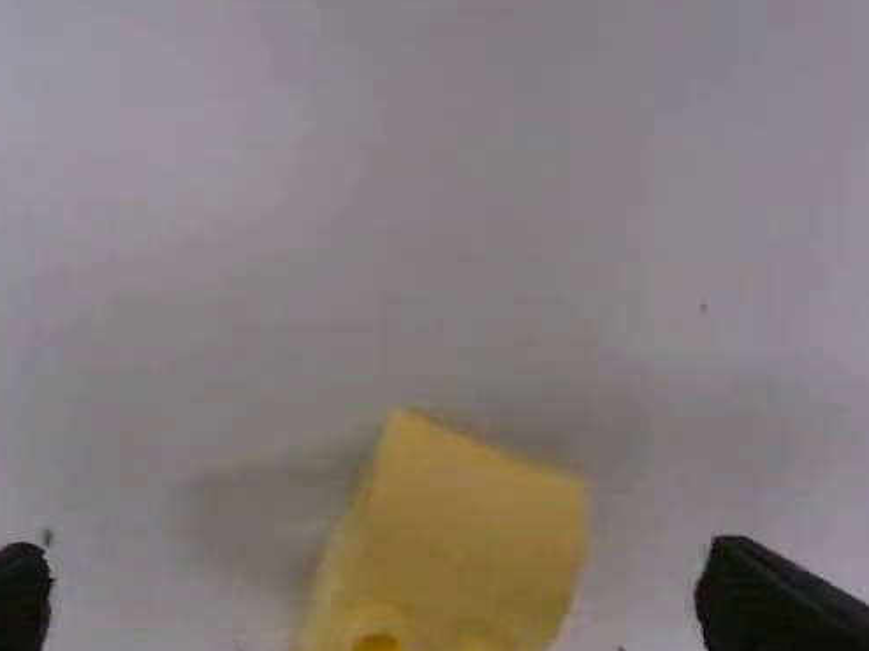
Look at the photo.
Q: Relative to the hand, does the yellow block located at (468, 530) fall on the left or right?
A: right
